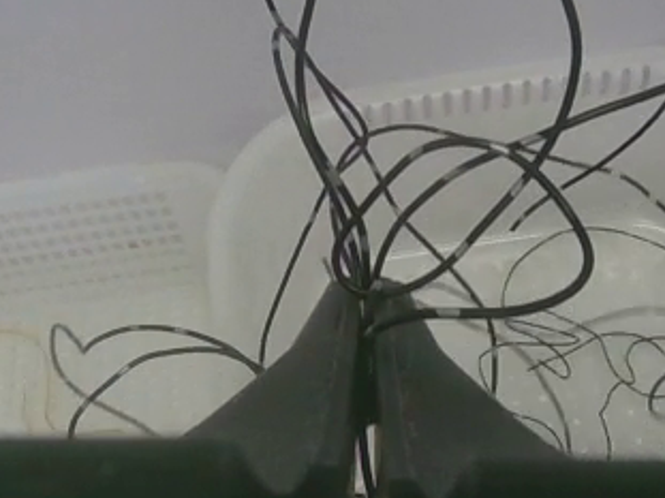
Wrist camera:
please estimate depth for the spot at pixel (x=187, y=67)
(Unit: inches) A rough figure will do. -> 19 in from the camera.
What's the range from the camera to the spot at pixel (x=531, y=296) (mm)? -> It's about 589 mm away.
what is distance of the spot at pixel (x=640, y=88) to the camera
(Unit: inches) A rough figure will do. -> 20 in from the camera.
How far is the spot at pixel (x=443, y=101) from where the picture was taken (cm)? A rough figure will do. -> It's 50 cm away.
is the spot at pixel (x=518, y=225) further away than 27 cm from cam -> Yep.
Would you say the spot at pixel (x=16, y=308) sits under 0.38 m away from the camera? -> Nope.
